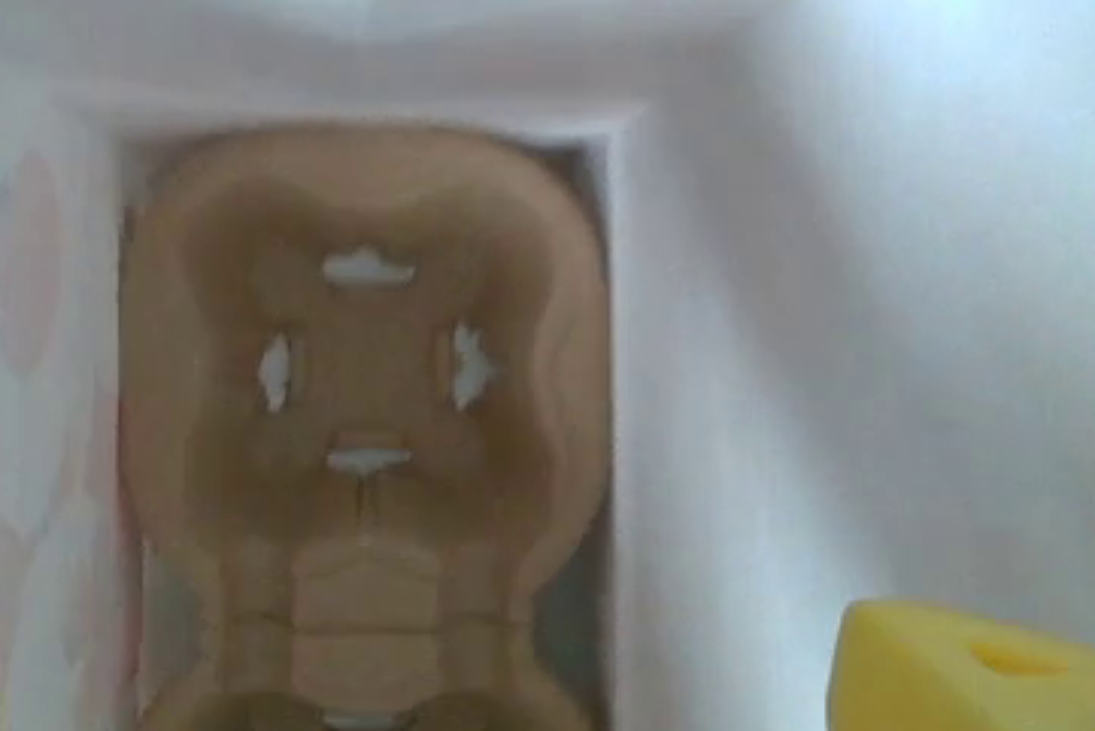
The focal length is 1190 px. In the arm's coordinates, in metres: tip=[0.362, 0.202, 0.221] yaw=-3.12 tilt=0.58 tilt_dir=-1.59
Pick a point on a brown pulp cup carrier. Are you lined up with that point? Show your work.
Brown pulp cup carrier: pixel (365, 511)
Where the gripper would land: (384, 464)
Error right in the image ~ -0.004 m
Error up in the image ~ -0.009 m
Image right, in the arm's axes = (cos(yaw), sin(yaw)) = (cos(-3.12), sin(-3.12)) = (-1.000, -0.022)
Image up, in the arm's axes = (-sin(yaw), cos(yaw)) = (0.022, -1.000)
Move = error right * image right + error up * image up = -0.004 * (-1.000, -0.022) + (-0.009) * (0.022, -1.000) = (0.004, 0.009) m
Target = tip + move = (0.362, 0.202) + (0.004, 0.009) = (0.366, 0.211) m
Distance to move = sqrt(0.004**2 + 0.009**2) = 0.010 m
Lined up (within 0.02 m)? 0.010 < 0.02, so yes
